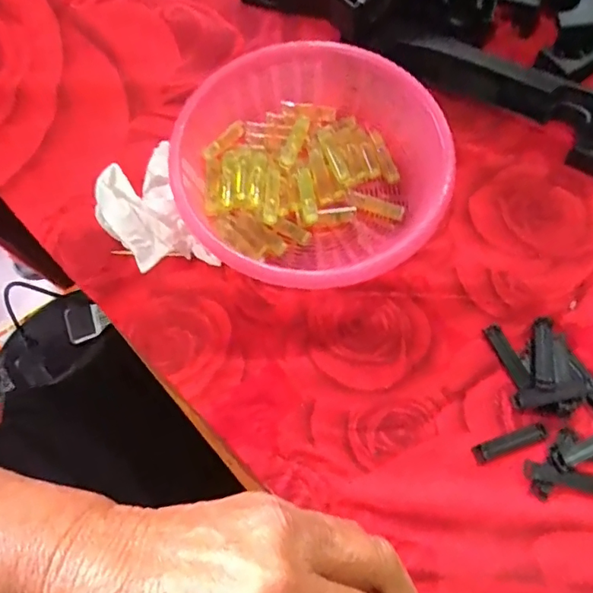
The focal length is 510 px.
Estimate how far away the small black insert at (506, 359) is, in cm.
31.6
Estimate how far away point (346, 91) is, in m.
0.310
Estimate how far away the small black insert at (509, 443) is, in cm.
29.8
